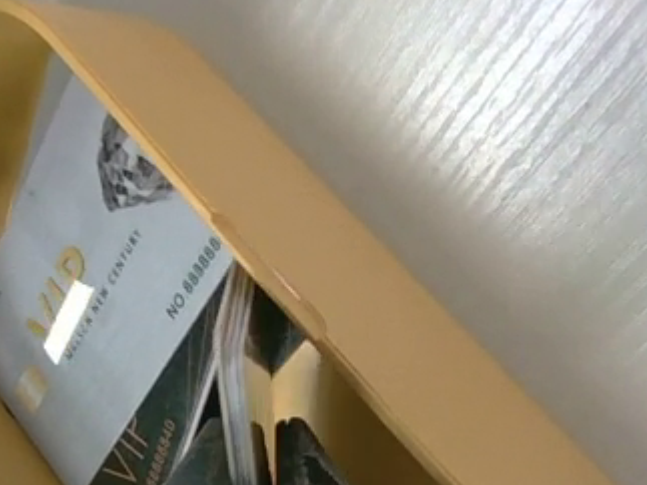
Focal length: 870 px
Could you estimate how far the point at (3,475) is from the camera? approx. 18.8 centimetres
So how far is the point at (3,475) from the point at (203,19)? approx. 11.0 centimetres
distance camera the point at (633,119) approx. 13.9 centimetres
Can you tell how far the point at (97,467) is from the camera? approx. 18.6 centimetres
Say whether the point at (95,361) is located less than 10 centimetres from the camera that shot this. no
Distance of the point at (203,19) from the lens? approx. 18.3 centimetres
